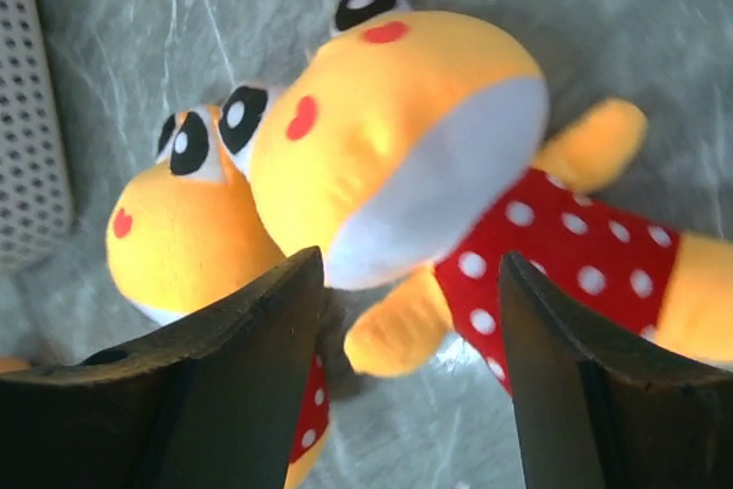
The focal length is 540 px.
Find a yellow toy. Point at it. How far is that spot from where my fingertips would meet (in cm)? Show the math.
Where the fingertips would meet: pixel (408, 264), depth ≈ 14.9 cm
Yellow toy: pixel (408, 159), depth ≈ 17.0 cm
Ahead = object depth - fingertip depth = 17.0 - 14.9 = 2.1 cm
Right of the fingertips ≈ -0.1 cm
Down from the fingertips ≈ -3.0 cm
Distance = √(ahead² + right² + down²) = √(2.1² + (-0.1)² + (-3.0)²) = 3.7 cm
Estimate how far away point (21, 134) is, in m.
0.339
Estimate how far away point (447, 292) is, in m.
0.189
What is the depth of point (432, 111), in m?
0.172
